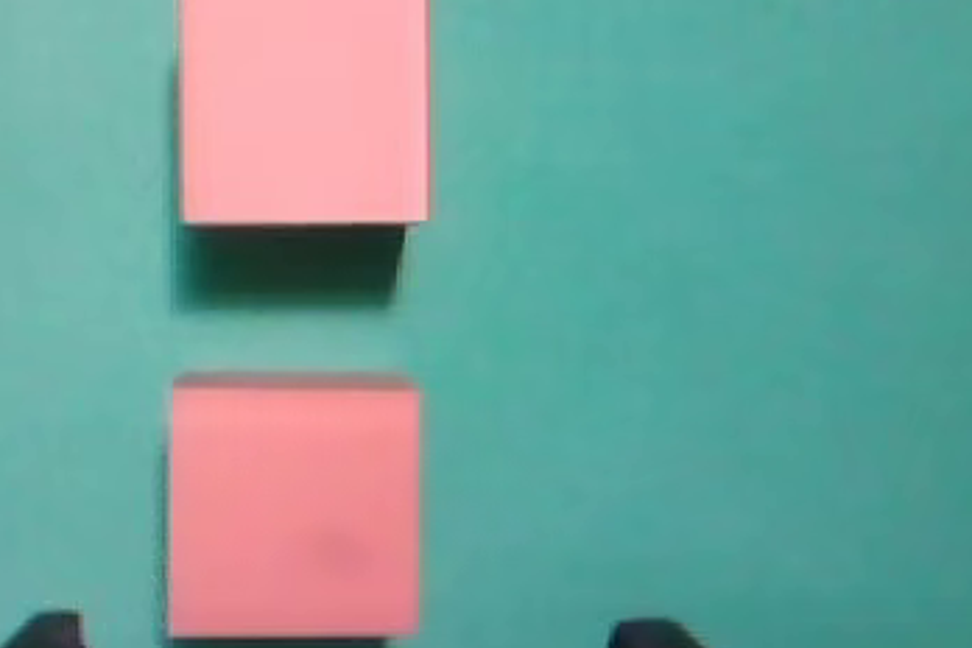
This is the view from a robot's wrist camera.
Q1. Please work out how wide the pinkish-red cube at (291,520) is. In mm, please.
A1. 30 millimeters

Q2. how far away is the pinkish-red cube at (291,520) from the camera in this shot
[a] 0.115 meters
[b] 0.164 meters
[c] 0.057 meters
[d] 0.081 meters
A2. [b] 0.164 meters

